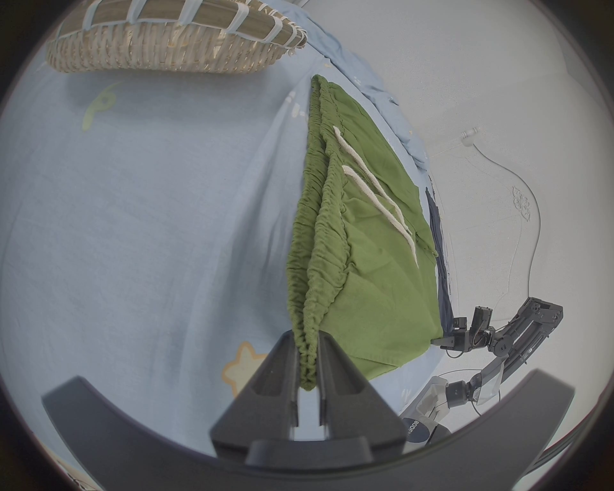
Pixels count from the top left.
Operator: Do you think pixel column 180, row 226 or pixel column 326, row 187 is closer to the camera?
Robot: pixel column 180, row 226
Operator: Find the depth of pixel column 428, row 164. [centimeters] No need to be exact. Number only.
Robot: 75
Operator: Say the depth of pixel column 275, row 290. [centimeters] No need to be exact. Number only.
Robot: 11
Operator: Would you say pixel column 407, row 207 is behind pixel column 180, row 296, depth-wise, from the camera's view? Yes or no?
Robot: Yes.
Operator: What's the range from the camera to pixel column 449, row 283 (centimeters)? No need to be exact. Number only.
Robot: 74
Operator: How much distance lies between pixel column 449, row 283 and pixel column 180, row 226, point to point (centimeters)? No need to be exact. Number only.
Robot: 112
